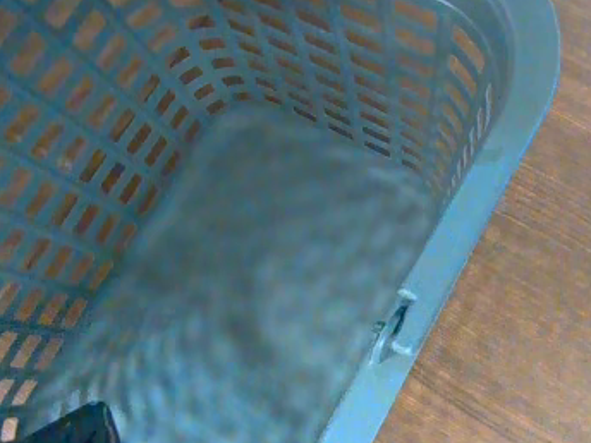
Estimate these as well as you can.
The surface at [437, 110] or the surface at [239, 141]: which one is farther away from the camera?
The surface at [239, 141]
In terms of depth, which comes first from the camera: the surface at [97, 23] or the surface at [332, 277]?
The surface at [97, 23]
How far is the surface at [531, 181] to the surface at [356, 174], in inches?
6 inches
